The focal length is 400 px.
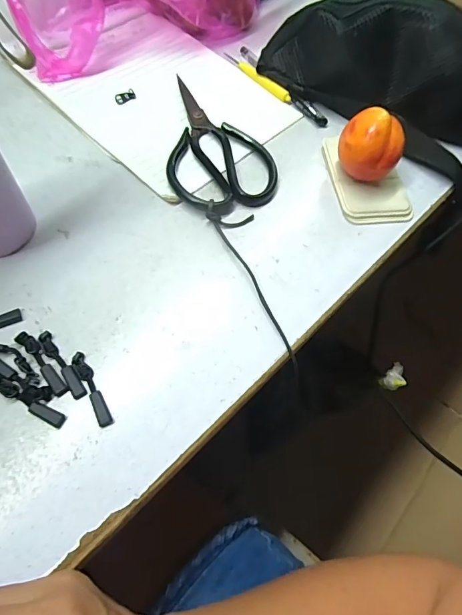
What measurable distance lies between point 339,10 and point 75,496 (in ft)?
1.593

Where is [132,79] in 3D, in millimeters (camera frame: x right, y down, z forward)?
(-106, -245, 427)

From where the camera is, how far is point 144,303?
313 mm

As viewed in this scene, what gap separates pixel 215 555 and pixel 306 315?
23.5 cm

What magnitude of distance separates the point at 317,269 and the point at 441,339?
102.4 cm

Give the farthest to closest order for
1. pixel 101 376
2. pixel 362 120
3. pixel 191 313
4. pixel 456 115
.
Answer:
pixel 456 115, pixel 362 120, pixel 191 313, pixel 101 376

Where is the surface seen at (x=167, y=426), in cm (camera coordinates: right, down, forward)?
(-4.4, 8.2, 27.2)

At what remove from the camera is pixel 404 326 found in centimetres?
114.6

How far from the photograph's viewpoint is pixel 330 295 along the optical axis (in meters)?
0.330

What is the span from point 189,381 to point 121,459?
2.66 inches

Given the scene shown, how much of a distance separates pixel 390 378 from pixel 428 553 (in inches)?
25.94

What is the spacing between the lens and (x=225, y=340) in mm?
305

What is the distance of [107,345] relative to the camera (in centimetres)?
29.4

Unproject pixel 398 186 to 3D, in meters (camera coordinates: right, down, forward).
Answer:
(0.162, -0.117, 0.383)

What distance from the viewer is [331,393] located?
0.577 m

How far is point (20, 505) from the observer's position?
24.1cm

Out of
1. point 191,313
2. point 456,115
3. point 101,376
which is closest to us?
point 101,376

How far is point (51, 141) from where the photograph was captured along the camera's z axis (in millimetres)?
386

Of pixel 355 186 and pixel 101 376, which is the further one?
pixel 355 186

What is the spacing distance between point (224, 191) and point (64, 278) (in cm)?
15.9

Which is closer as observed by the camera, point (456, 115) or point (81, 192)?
point (81, 192)

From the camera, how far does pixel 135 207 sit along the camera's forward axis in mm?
353

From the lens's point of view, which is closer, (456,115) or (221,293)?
(221,293)
